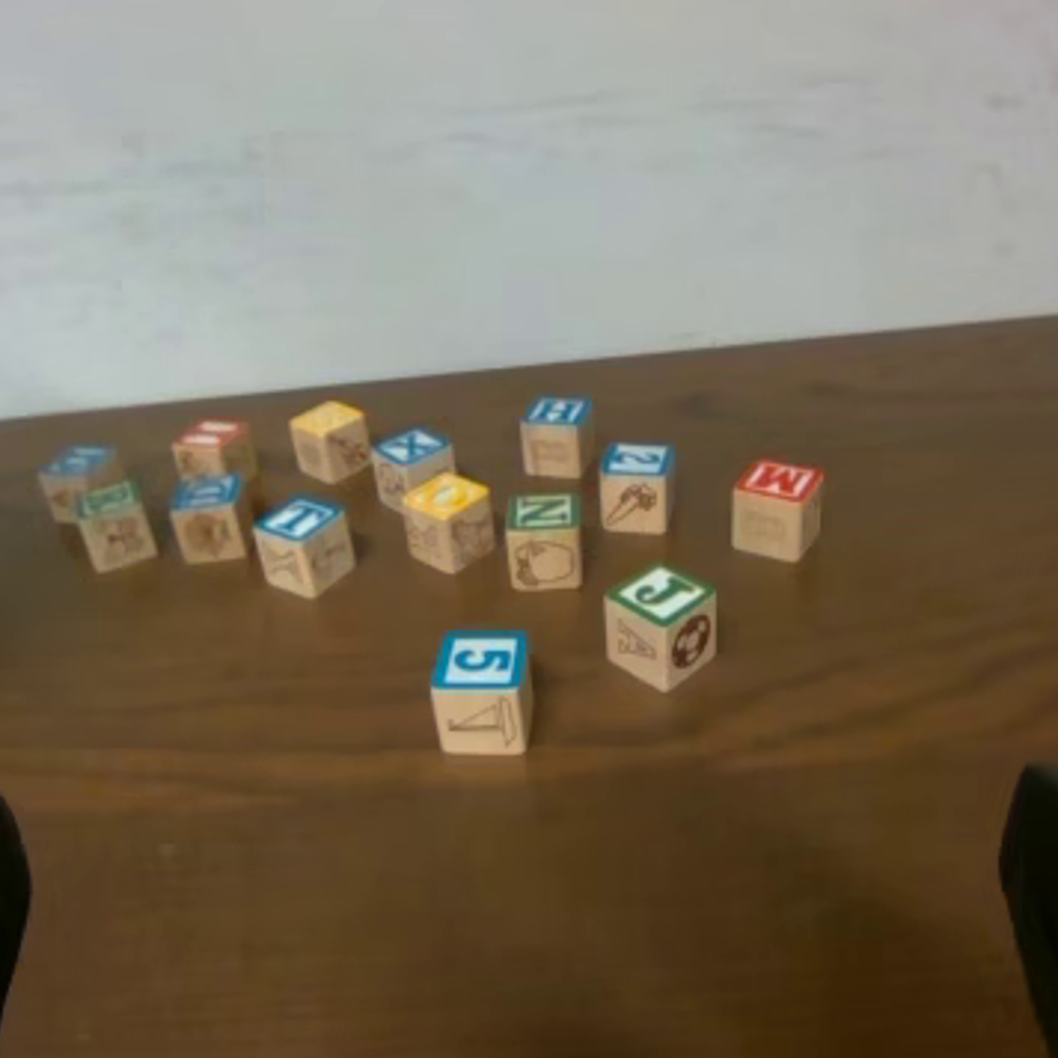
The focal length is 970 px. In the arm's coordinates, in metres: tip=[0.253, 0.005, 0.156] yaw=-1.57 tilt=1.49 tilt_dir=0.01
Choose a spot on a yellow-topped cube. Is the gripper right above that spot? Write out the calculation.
Yellow-topped cube: pixel (328, 432)
Where the gripper would land: below the image
Error right in the image ~ -0.102 m
Error up in the image ~ 0.388 m
Image right, in the arm's axes = (cos(yaw), sin(yaw)) = (cos(-1.57), sin(-1.57)) = (0.001, -1.000)
Image up, in the arm's axes = (-sin(yaw), cos(yaw)) = (1.000, 0.001)
Move = error right * image right + error up * image up = -0.102 * (0.001, -1.000) + 0.388 * (1.000, 0.001) = (0.388, 0.102) m
Goal = tip + move = (0.253, 0.005) + (0.388, 0.102) = (0.641, 0.107) m
Distance to move = sqrt(0.388**2 + 0.102**2) = 0.401 m
Lined up (within 0.02 m)? 0.401 >= 0.02, so no
